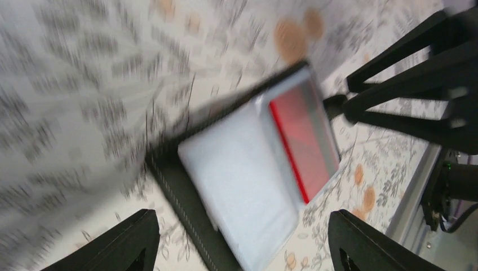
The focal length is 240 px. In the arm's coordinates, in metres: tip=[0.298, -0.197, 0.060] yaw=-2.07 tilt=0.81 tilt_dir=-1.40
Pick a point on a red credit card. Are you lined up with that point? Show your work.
Red credit card: pixel (297, 111)
Where the gripper would land if lowered vertically: (186, 200)
Error right in the image ~ 0.086 m
Error up in the image ~ 0.054 m
Image right, in the arm's axes = (cos(yaw), sin(yaw)) = (cos(-2.07), sin(-2.07)) = (-0.479, -0.878)
Image up, in the arm's axes = (-sin(yaw), cos(yaw)) = (0.878, -0.479)
Move = error right * image right + error up * image up = 0.086 * (-0.479, -0.878) + 0.054 * (0.878, -0.479) = (0.006, -0.101) m
Goal = tip + move = (0.298, -0.197) + (0.006, -0.101) = (0.304, -0.298) m
Length of the move = sqrt(0.006**2 + (-0.101)**2) = 0.101 m
Lined up (within 0.02 m)? 0.101 >= 0.02, so no
